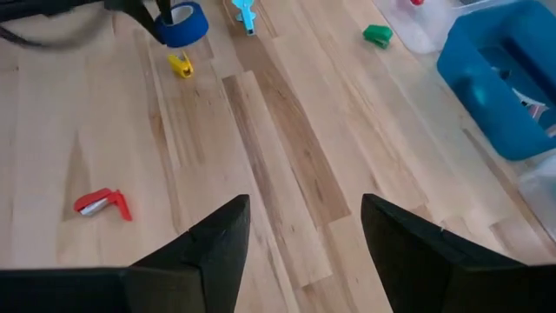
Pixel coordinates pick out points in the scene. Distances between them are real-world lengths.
The estimated distance from pixel (188, 154) to pixel (220, 277) is 11.4 inches.
The depth of pixel (442, 48) is 16.2 inches.
Seen from the camera, pixel (188, 154) lies at a depth of 13.4 inches.
Checking pixel (245, 113) against pixel (216, 16), the one with less depth is pixel (245, 113).
The distance from the camera to pixel (220, 277) is 2.8 inches.
